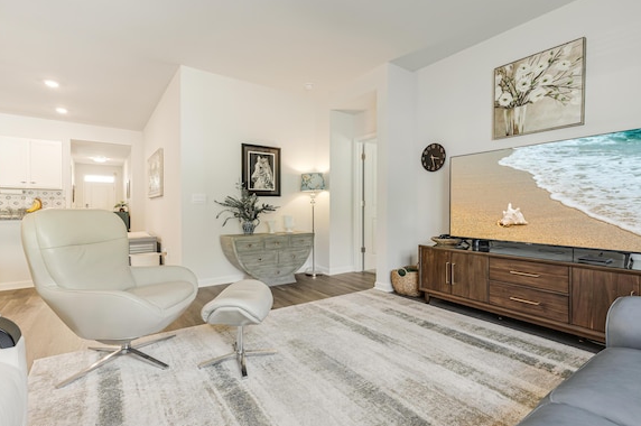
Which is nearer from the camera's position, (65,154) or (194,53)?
(194,53)

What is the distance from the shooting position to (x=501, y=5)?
2.72 meters

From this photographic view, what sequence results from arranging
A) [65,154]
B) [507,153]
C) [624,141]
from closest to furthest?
1. [624,141]
2. [507,153]
3. [65,154]

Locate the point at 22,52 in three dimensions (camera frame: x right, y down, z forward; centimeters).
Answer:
(-320, -173, 347)

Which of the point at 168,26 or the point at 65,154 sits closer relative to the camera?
the point at 168,26

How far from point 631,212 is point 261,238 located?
3.53m

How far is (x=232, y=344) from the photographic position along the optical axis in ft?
7.74

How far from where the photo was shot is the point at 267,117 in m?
4.65

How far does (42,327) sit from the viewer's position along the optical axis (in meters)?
2.81

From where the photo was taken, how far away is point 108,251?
2346mm

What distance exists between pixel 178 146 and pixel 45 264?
94.0 inches

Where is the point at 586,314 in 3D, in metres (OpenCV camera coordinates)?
(1.93, 0.73, 2.21)

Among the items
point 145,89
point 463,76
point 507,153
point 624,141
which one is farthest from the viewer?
point 145,89

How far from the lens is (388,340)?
240 centimetres

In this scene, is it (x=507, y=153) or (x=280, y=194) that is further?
(x=280, y=194)

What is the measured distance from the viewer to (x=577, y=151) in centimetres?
247

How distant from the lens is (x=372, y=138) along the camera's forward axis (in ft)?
16.0

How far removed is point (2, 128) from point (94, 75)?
2.68 metres

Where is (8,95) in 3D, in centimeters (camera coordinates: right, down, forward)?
(-445, -167, 460)

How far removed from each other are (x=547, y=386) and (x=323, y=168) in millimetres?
3826

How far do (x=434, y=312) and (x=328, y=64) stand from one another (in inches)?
121

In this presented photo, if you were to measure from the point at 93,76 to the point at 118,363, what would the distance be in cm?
376

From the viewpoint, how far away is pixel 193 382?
6.07ft
